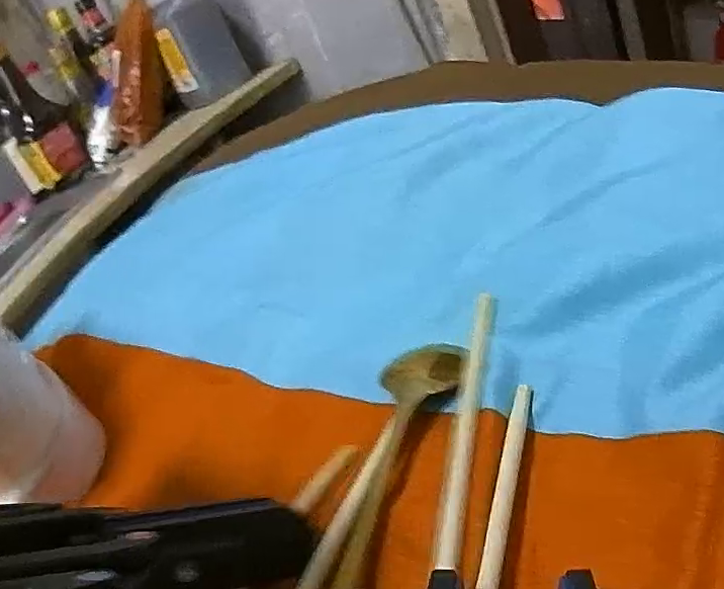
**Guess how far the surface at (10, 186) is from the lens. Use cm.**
~97.2 centimetres

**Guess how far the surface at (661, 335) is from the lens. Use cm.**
~14.6 centimetres

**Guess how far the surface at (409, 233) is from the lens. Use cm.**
~23.3 centimetres

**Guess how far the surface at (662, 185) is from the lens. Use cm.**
~18.0 centimetres

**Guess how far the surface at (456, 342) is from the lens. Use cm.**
~18.3 centimetres

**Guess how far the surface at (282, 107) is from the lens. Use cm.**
~81.0 centimetres

